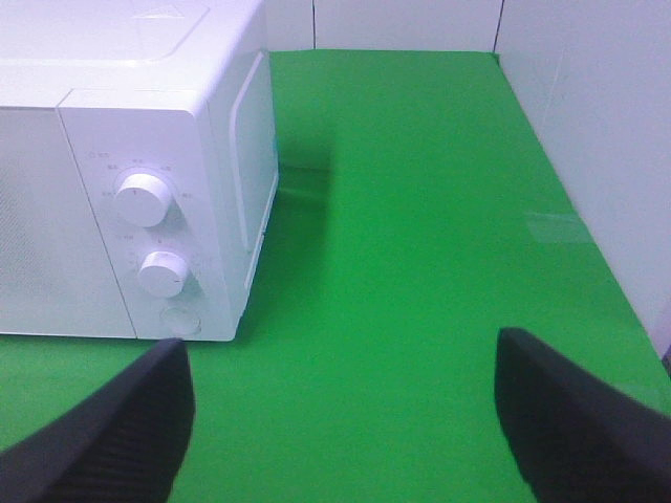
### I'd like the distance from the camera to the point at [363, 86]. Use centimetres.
67.7 centimetres

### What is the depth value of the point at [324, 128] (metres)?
0.587 metres

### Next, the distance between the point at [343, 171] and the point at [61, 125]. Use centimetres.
29.9 centimetres

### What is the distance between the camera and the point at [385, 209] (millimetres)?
470 millimetres

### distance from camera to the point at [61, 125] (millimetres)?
255 millimetres

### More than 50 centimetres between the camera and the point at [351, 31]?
Yes

